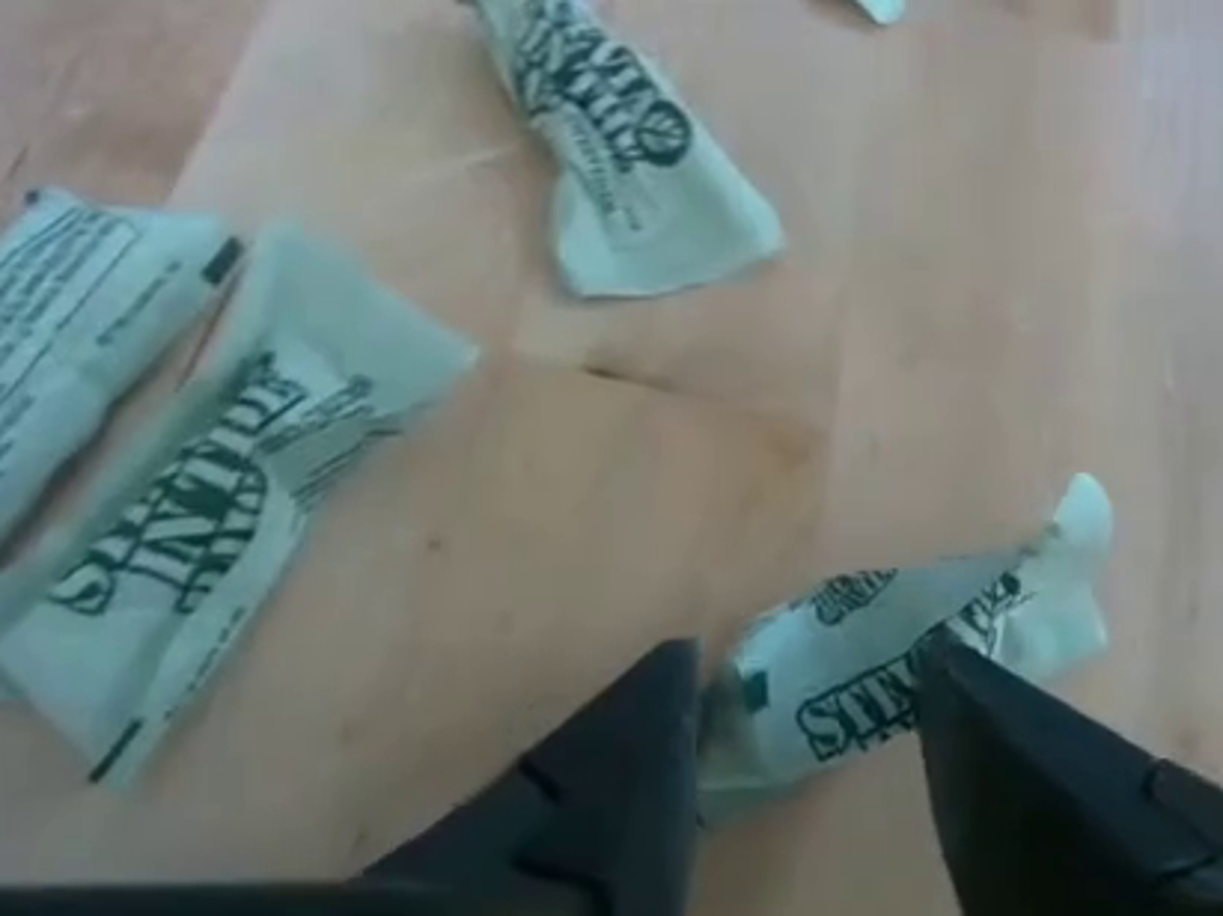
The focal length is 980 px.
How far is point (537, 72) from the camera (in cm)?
13.2
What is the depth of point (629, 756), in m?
0.076
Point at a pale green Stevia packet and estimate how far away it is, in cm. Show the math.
Pixel: (93, 634)
Opposite edges: (31, 701), (376, 280)
Span in the image = sqrt((376 - 31)^2 + (701 - 280)^2) = 544 px
Actual span: about 5.4 cm
Depth = focal length * actual span / span in the image = 980 * 5.4 / 544 = 9.7 cm
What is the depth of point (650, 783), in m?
0.074
